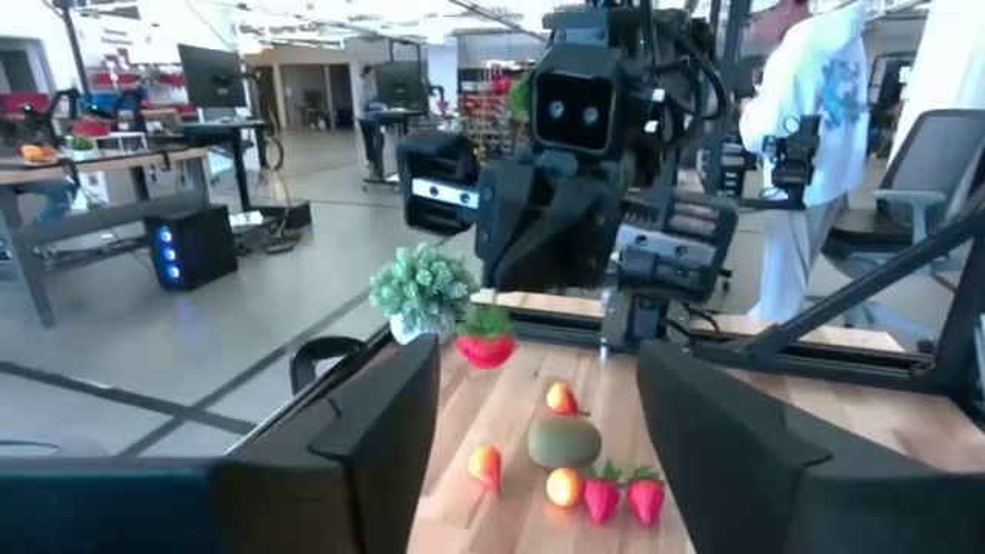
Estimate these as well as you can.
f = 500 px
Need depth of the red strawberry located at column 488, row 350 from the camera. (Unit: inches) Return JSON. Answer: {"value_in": 8.6}
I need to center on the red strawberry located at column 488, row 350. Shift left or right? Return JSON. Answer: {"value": "left"}
